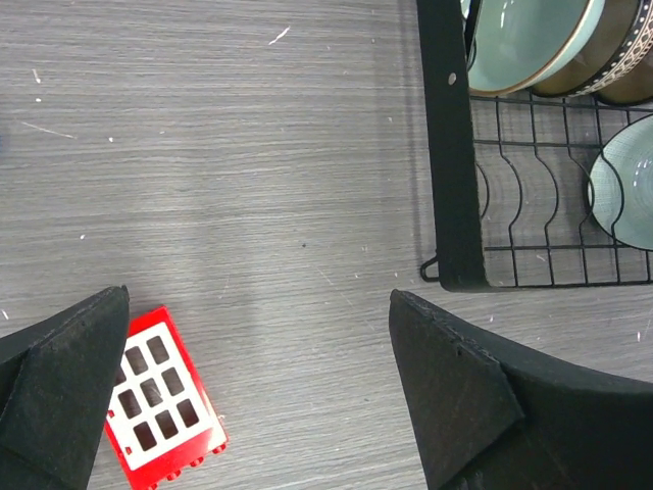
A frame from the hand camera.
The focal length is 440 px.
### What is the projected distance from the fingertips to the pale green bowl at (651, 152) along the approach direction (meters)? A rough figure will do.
That'd be 0.22 m.

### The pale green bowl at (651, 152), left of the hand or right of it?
Right, that's it.

